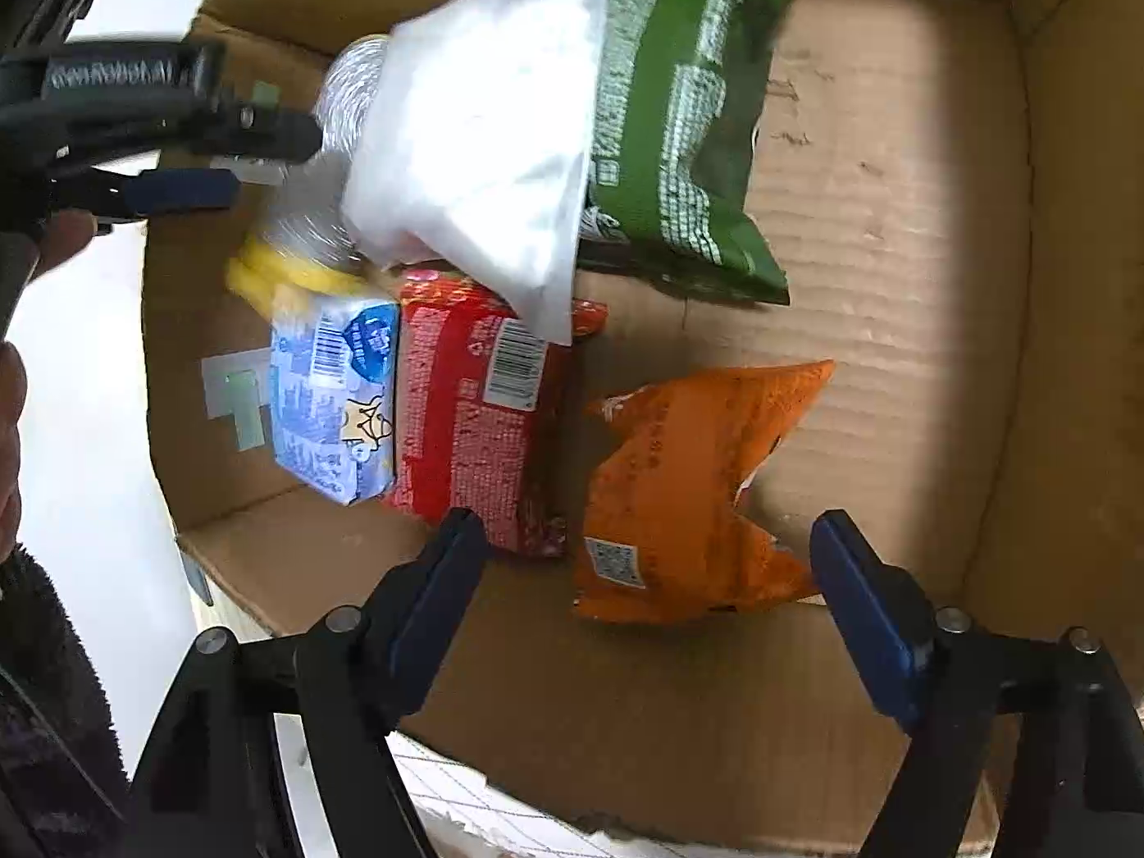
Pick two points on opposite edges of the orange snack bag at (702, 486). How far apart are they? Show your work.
Actual span ≈ 6.6 cm
Endpoints: (693, 618), (711, 370)
Span in the image = √((711 − 693)² + (618 − 370)²) = 249 px
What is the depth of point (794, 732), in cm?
10.7
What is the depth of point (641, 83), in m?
0.110
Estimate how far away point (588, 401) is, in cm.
18.4
